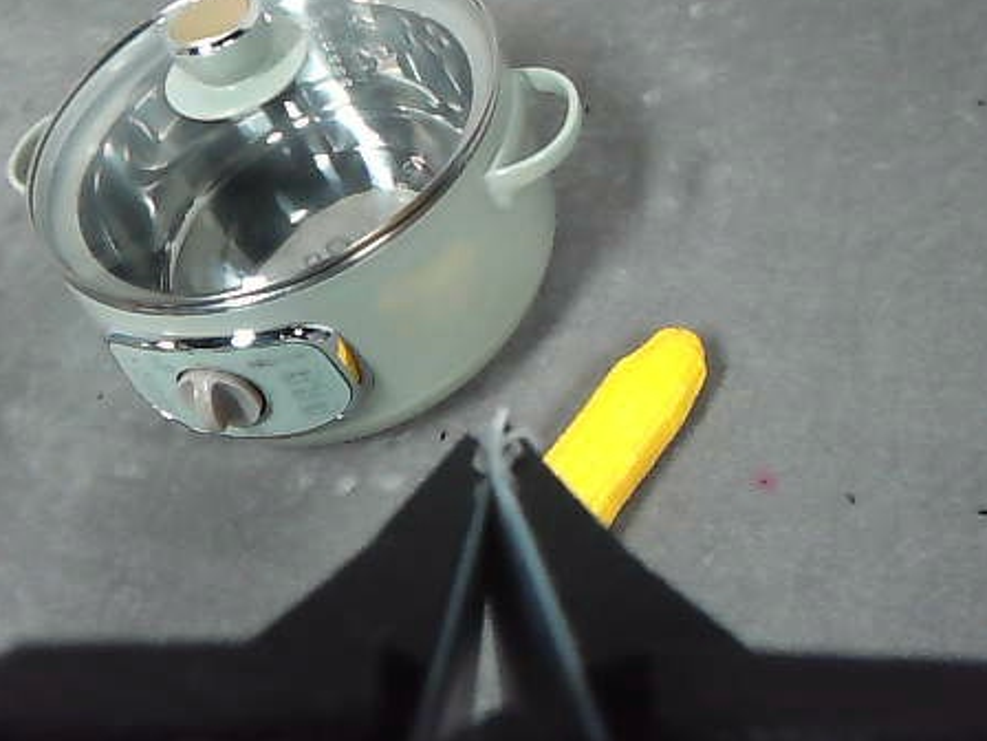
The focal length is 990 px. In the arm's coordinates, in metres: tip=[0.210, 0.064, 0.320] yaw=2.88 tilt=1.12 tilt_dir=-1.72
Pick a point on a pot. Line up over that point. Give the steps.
Pot: at (443, 301)
Where the gripper would land: below the image
Offset right in the image ≈ -0.075 m
Offset up in the image ≈ 0.219 m
Image right, in the arm's axes = (cos(yaw), sin(yaw)) = (cos(2.88), sin(2.88)) = (-0.966, 0.259)
Image up, in the arm's axes = (-sin(yaw), cos(yaw)) = (-0.259, -0.966)
Move = offset right * image right + offset up * image up = -0.075 * (-0.966, 0.259) + 0.219 * (-0.259, -0.966) = (0.016, -0.231) m
Target = tip + move = (0.210, 0.064) + (0.016, -0.231) = (0.226, -0.167) m
Distance to move = sqrt(0.016^2 + (-0.231)^2) = 0.232 m
Already lined up (within 0.02 m)? 0.232 >= 0.02, so no
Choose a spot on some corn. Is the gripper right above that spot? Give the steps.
Corn: at (628, 420)
Where the gripper would land: below the image
Offset right in the image ≈ 0.000 m
Offset up in the image ≈ 0.176 m
Image right, in the arm's axes = (cos(yaw), sin(yaw)) = (cos(2.88), sin(2.88)) = (-0.966, 0.259)
Image up, in the arm's axes = (-sin(yaw), cos(yaw)) = (-0.259, -0.966)
Move = offset right * image right + offset up * image up = 0.000 * (-0.966, 0.259) + 0.176 * (-0.259, -0.966) = (-0.046, -0.170) m
Target = tip + move = (0.210, 0.064) + (-0.046, -0.170) = (0.164, -0.106) m
Distance to move = sqrt((-0.046)^2 + (-0.170)^2) = 0.176 m
Lined up (within 0.02 m)? 0.176 >= 0.02, so no
